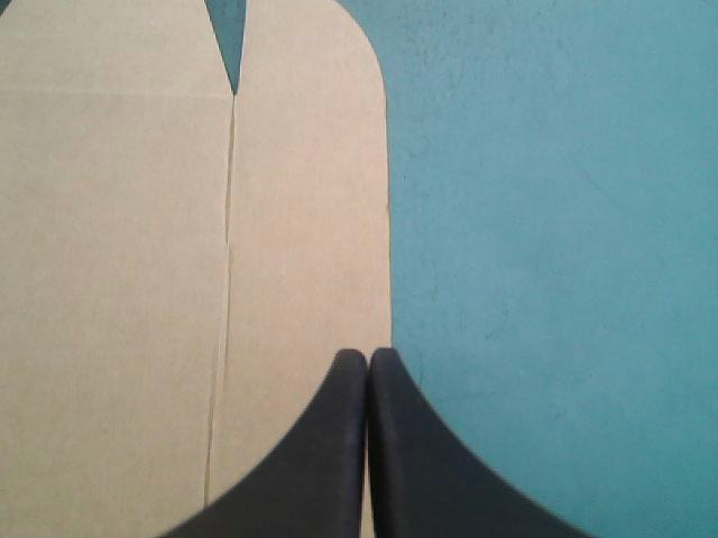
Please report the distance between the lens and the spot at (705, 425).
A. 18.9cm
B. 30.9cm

B.

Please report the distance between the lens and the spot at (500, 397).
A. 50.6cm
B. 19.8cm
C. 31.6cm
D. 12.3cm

C.

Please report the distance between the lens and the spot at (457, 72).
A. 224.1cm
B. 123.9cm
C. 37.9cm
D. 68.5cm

C.

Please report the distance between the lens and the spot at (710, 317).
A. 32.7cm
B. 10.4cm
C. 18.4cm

A.

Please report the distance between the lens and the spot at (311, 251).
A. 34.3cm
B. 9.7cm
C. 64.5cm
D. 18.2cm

A.

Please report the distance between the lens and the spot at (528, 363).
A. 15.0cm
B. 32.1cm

B.

